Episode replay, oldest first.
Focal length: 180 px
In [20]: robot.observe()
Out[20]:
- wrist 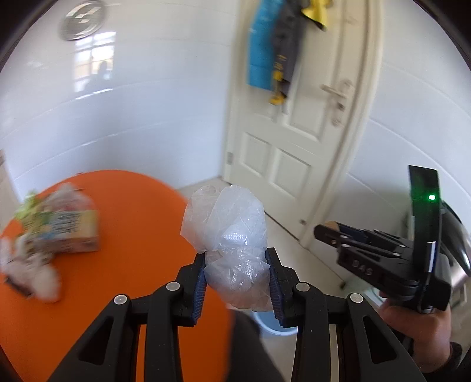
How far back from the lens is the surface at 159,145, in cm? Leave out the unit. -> 105.9
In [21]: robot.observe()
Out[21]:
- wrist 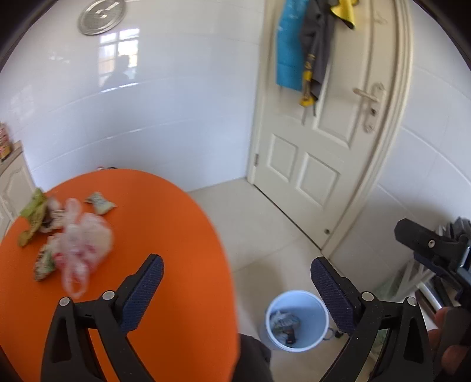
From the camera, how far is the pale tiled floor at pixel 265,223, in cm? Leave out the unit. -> 115.0
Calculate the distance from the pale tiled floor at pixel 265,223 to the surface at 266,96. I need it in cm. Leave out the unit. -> 81.2
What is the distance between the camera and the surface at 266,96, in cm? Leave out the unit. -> 99.3
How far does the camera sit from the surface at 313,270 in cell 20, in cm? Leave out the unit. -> 94.5
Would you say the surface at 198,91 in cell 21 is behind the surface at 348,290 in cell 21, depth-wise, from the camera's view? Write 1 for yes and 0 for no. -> 1
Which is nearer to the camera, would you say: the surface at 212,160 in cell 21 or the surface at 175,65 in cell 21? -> surface at 175,65 in cell 21
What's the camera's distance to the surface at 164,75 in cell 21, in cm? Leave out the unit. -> 75.6
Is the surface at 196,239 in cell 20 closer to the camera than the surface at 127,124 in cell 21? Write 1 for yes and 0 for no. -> 1
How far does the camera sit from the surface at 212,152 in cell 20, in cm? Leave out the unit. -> 129.4
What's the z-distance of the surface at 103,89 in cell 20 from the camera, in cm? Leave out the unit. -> 66.5
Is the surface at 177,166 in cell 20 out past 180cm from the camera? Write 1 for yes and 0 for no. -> 0
